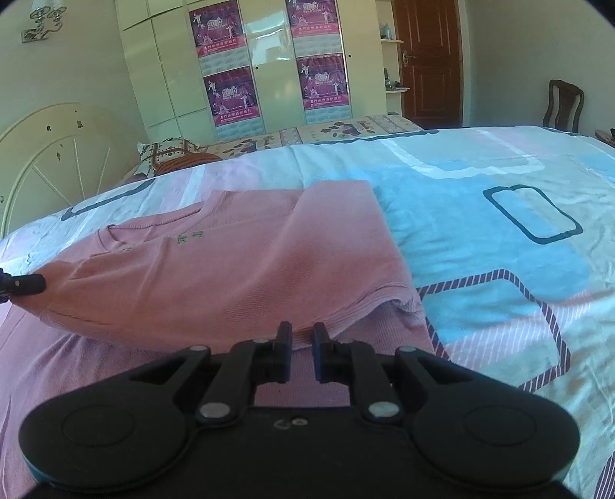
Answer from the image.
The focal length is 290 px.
What depth would a depth sensor at the camera report for the sweater near (231, 269), in millimeters? Just the number.
204
Who is nearer to the camera, point (456, 431) or point (318, 237)?
point (456, 431)
How far away does the bed sheet near (481, 238) sit from the point where this was shot, in millimeters? Just the number.
226
If you stretched a string from the sweater near (231, 269) straight to the bed sheet near (481, 238), how long would it be, in millimeters? Just the number.
219
how far behind point (348, 244), depth-wise, is point (397, 121), in millimeters? Just the number.
1410
What depth does the camera see point (426, 149) at, in millimeters? Just the number.
392
depth check: point (230, 155) vs point (504, 207), which is farther
point (230, 155)
